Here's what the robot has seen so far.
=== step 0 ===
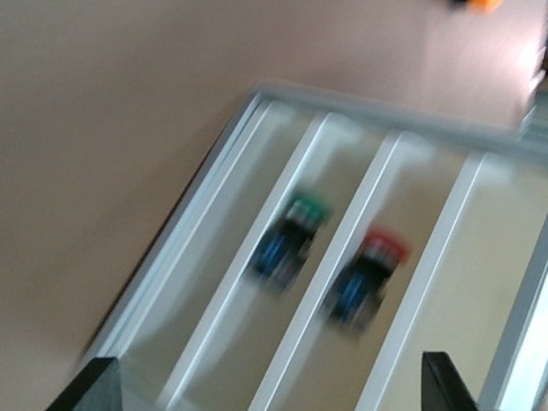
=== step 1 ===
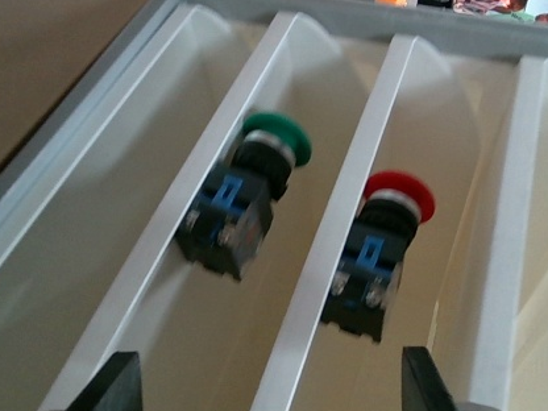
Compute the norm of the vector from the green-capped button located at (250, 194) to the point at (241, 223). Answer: 14 mm
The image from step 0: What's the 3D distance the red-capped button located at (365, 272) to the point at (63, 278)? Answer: 221 mm
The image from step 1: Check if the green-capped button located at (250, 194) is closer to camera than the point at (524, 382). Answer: yep
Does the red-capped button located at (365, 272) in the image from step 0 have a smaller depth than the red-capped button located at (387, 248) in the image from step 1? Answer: nope
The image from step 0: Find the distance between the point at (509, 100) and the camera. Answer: 1257 mm
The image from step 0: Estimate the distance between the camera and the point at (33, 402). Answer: 398 mm
